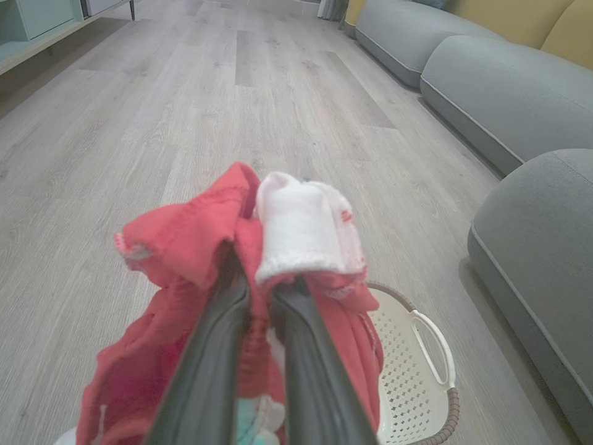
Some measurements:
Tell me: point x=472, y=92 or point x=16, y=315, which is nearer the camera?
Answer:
point x=16, y=315
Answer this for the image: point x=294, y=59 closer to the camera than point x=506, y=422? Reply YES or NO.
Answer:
NO
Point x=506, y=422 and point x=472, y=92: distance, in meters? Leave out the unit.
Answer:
1.268
